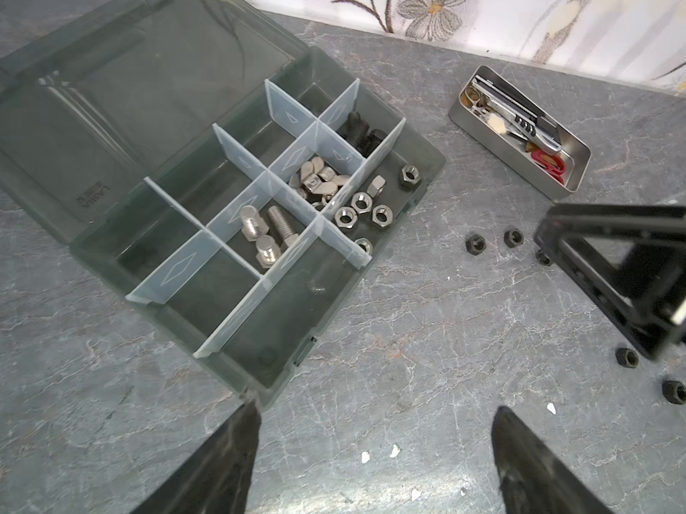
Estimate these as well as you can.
The distance between the lens and the open dark grey box located at (433, 161) is 0.326 m.
Along the camera's viewing axis, pixel (526, 421) is 0.303 m out.
The distance between the lens and pixel (445, 278) is 0.331 m.
A string stretched from pixel (532, 405) to pixel (163, 363) would measure 0.382 m.
Relative to the camera, pixel (163, 363) sits at a depth of 0.282 m.
Seen from the camera, pixel (469, 215) lies at a depth of 0.356 m.
In camera coordinates, pixel (40, 403) has a depth of 0.267 m.
